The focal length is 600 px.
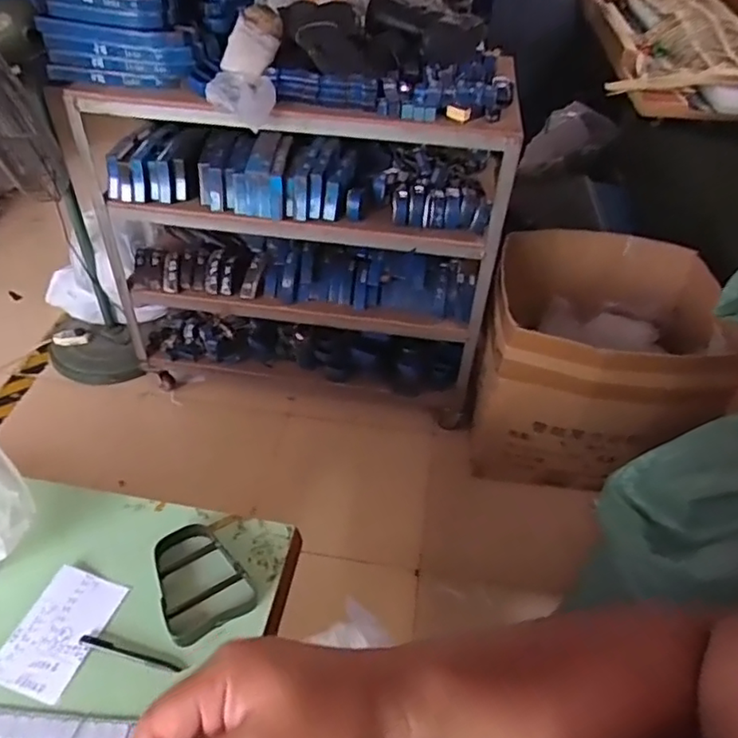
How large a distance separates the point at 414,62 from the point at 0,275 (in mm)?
1957

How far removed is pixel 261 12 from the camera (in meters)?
1.269

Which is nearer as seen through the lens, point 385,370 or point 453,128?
point 453,128

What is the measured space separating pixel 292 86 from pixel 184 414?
1092 millimetres

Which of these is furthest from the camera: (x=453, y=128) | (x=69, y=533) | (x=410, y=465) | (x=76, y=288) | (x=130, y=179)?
(x=76, y=288)

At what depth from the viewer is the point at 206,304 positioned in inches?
71.01

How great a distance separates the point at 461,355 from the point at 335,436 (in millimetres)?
490

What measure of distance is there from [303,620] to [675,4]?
1.913m

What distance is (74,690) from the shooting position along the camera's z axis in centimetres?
72.6

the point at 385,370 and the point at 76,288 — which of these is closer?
the point at 385,370

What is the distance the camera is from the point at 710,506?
112.5 cm

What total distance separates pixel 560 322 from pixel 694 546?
2.890 feet

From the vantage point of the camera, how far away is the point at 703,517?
44.74 inches

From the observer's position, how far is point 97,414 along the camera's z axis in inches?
77.85

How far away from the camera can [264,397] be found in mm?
2009

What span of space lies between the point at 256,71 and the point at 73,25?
0.412m

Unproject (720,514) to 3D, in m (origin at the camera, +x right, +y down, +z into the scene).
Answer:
(0.643, 0.266, 1.099)

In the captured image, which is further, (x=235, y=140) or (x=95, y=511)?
(x=235, y=140)

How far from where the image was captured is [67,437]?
75.44 inches

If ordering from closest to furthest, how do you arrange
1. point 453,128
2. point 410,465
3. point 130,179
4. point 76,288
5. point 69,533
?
1. point 69,533
2. point 453,128
3. point 130,179
4. point 410,465
5. point 76,288

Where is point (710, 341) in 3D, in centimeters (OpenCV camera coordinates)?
(90.6, -7.3, 159.4)

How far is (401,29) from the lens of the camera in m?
1.398

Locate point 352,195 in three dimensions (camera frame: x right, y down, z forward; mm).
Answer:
(-41, -435, 1506)
